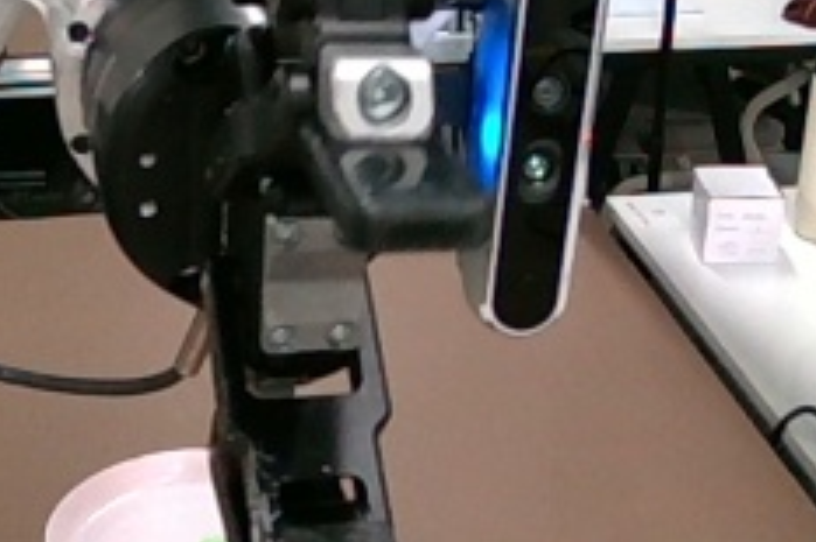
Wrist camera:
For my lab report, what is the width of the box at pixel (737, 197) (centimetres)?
roughly 8.5 cm
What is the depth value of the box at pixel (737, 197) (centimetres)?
roughly 133.4 cm
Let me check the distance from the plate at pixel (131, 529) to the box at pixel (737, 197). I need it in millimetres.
roughly 712 mm
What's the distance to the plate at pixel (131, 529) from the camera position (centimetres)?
roughly 91.6 cm
